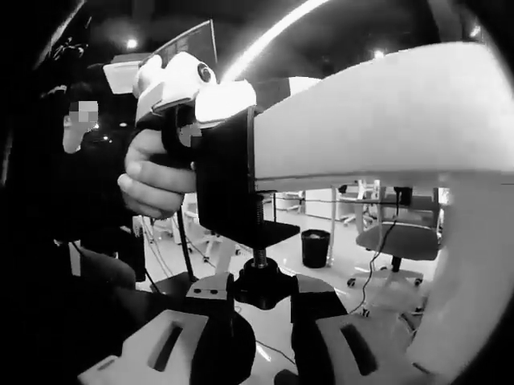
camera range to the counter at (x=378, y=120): 2.4 centimeters.
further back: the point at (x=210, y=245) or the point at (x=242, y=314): The point at (x=210, y=245).
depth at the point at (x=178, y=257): 147.4 centimeters.
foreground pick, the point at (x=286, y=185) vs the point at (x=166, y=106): The point at (x=286, y=185).
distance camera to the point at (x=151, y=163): 10.4 centimeters.
